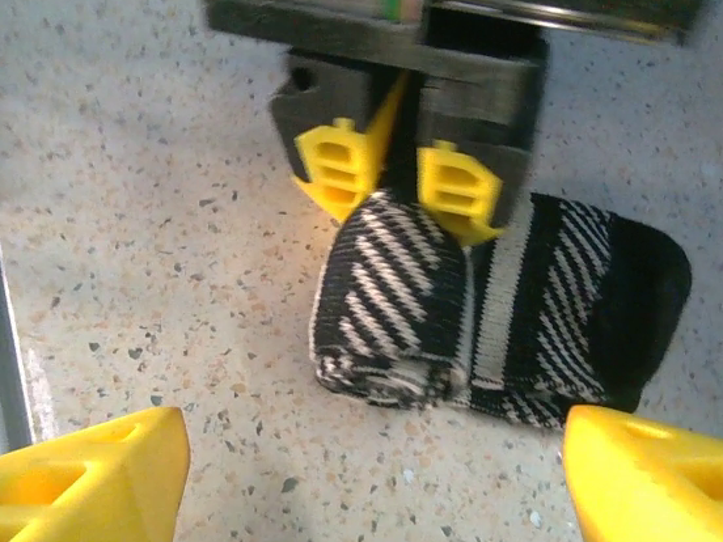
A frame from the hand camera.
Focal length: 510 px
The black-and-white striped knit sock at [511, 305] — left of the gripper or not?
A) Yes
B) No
B)
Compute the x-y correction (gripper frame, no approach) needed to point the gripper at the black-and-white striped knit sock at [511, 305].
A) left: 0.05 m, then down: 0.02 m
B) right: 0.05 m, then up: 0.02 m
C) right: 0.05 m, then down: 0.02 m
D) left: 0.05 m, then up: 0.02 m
C)
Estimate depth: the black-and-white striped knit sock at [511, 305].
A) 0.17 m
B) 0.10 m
A)
